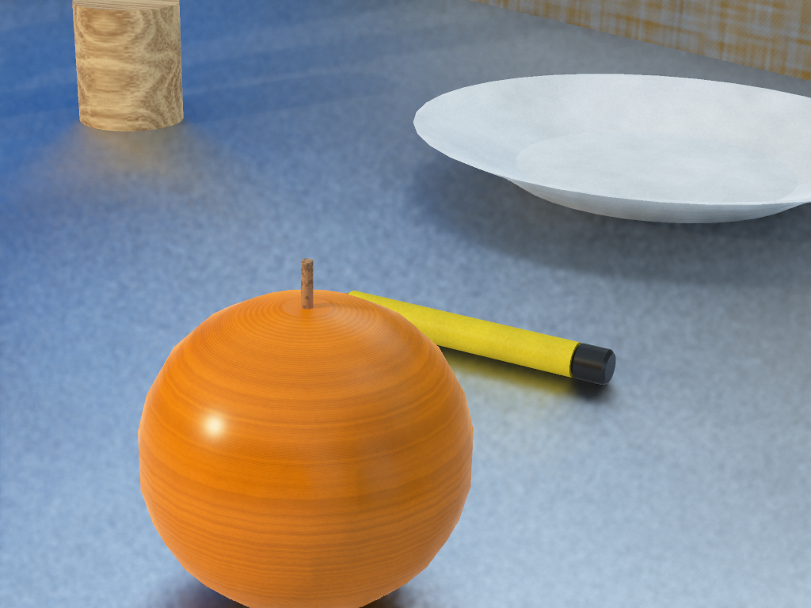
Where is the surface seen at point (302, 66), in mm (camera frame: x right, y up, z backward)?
(-59, 136, -795)

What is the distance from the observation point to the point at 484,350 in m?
0.420

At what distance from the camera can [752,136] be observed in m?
0.650

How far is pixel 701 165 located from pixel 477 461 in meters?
0.294

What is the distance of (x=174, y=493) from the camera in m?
0.272

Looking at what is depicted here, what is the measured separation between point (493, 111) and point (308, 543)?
416mm

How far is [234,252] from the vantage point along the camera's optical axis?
1.657 feet

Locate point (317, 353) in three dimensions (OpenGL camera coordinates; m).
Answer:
(-0.017, -0.010, -0.271)

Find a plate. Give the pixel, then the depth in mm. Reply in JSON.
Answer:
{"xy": [633, 143], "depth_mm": 645}

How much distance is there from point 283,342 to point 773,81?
588 mm

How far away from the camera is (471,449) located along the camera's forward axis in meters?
0.289

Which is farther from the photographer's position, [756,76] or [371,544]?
[756,76]

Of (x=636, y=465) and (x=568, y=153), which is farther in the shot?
(x=568, y=153)

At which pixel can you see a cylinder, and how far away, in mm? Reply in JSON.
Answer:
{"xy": [128, 63], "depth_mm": 644}

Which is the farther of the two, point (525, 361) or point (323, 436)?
point (525, 361)

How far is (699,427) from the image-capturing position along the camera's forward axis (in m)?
0.385

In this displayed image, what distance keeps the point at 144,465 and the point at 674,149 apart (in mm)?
411

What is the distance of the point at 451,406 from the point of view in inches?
11.13

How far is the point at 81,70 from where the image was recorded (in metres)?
0.654
